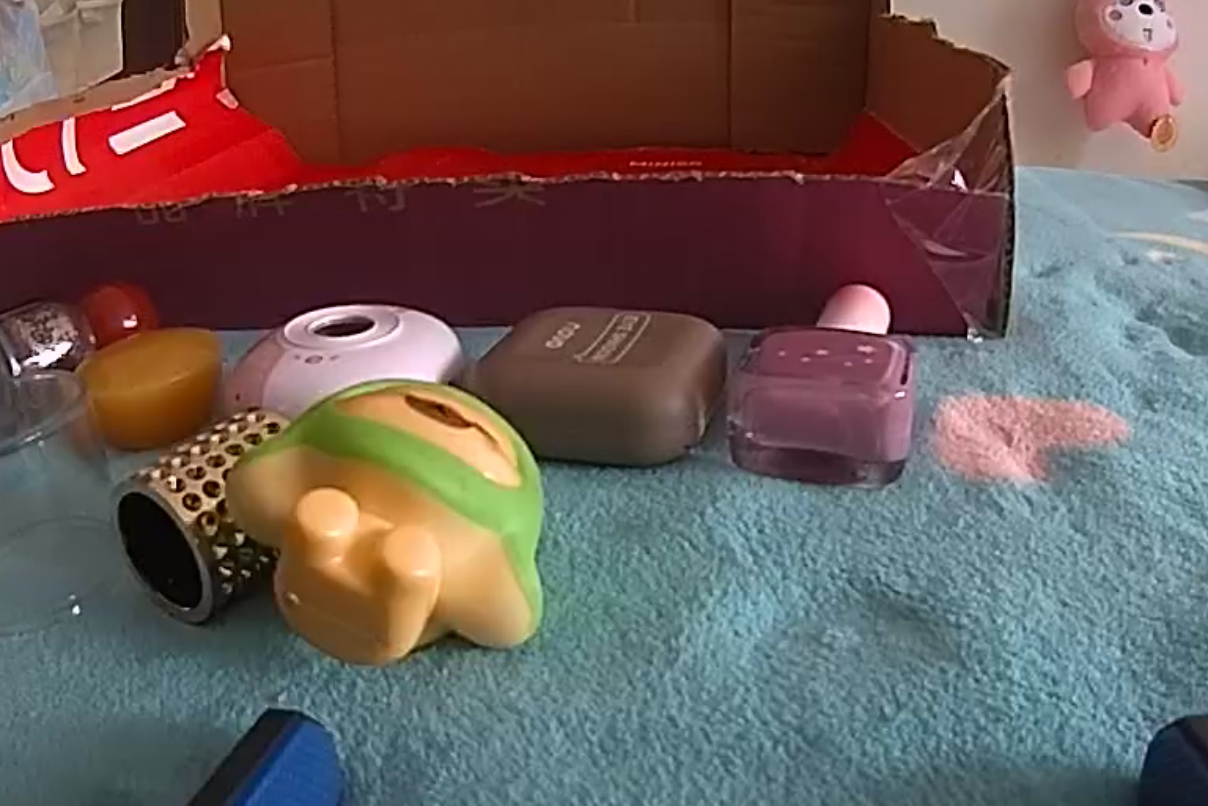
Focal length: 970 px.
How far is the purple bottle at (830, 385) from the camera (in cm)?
18.2
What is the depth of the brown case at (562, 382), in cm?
19.1
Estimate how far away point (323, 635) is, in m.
0.12
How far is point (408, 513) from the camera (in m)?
0.12
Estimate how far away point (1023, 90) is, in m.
1.23
